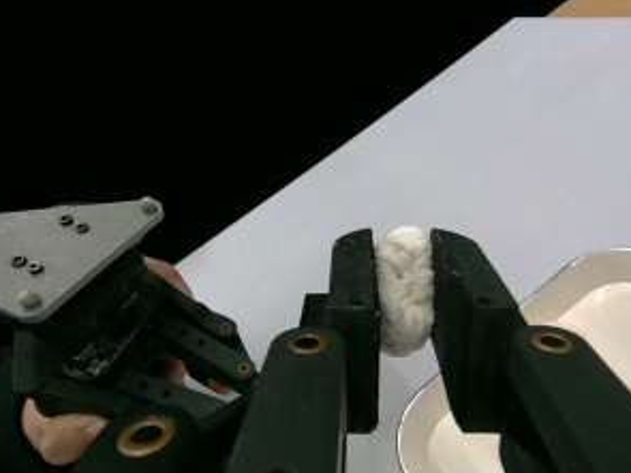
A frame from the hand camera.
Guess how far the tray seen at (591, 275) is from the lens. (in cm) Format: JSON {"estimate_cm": 22}
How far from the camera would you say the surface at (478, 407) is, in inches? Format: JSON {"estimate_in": 3}
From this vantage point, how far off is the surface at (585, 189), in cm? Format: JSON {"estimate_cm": 27}
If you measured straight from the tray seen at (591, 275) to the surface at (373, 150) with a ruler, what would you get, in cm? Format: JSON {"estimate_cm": 29}
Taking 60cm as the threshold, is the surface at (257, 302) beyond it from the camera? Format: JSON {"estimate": false}
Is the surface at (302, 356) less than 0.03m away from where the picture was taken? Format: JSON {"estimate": false}
